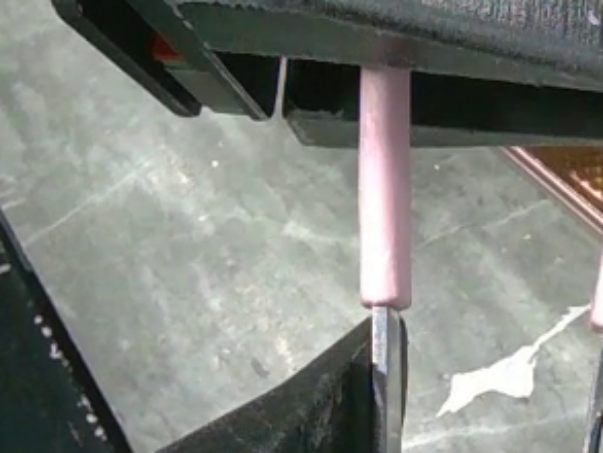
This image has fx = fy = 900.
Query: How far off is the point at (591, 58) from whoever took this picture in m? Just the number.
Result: 0.109
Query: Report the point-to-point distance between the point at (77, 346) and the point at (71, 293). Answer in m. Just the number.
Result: 0.020
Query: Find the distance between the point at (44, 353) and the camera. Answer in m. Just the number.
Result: 0.366
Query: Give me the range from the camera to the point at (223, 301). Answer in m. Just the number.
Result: 0.343
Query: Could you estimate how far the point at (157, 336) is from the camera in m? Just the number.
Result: 0.351
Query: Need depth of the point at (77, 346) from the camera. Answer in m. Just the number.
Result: 0.363
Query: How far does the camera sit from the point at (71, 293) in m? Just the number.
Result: 0.367
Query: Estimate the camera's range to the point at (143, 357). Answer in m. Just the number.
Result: 0.352
